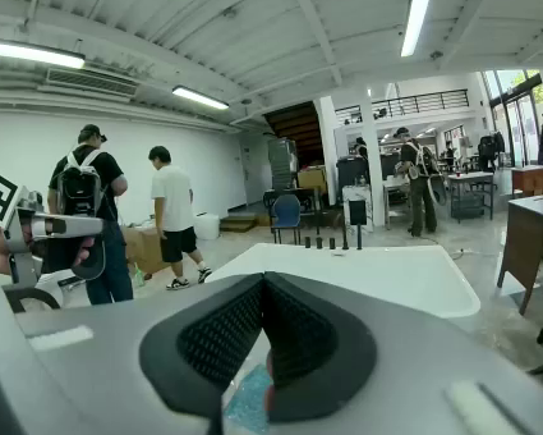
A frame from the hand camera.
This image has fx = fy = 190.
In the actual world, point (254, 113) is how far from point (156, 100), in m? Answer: I'd say 2.07m.
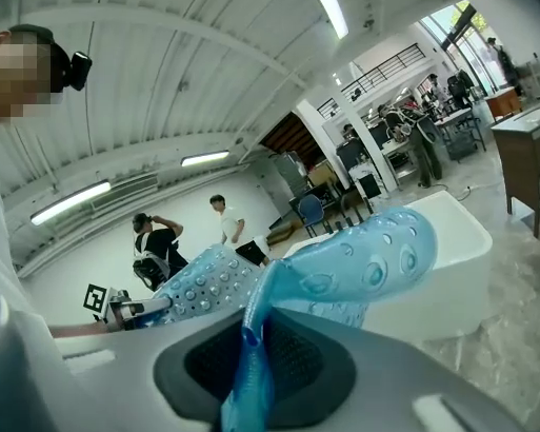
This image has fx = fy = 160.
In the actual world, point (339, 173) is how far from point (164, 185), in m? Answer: I'd say 4.13m.
